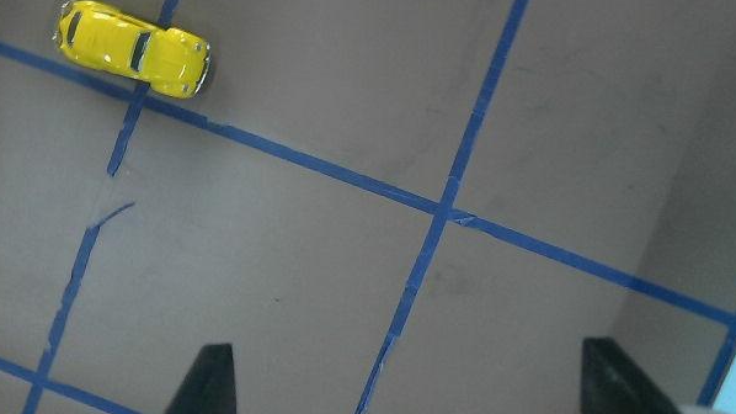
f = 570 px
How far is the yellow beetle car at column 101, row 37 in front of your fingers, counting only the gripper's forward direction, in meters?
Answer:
0.248 m along the approach axis.
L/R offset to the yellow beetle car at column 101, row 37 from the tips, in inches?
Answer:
From here, 7.7 in left.
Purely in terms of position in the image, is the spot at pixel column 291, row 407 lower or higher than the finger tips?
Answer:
The spot at pixel column 291, row 407 is lower in the image.
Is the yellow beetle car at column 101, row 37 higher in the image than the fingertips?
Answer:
Yes.
